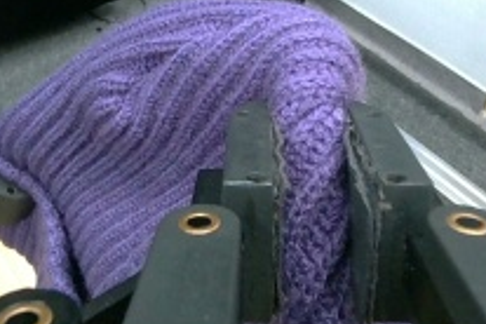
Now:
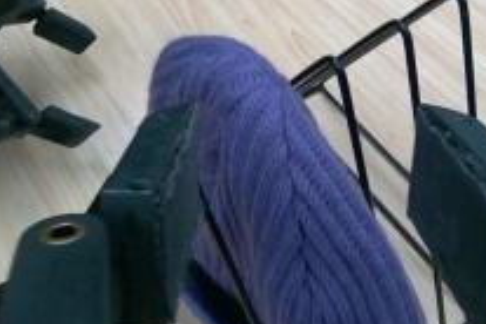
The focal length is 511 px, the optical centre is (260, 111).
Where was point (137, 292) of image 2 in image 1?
on the gripper
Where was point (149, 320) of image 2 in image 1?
on the gripper
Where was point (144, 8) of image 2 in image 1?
hidden
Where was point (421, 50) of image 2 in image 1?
hidden
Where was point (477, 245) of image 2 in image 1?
on the gripper
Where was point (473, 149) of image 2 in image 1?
on the gripper
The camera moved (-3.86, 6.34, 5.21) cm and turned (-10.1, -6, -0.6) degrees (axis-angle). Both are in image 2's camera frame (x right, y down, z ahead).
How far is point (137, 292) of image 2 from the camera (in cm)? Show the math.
Same point in image 1: it moves with the camera, so can't triangulate
Depth by eye ≈ 7.3 cm
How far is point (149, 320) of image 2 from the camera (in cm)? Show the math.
Same point in image 1: it moves with the camera, so can't triangulate
Depth by eye ≈ 7.4 cm
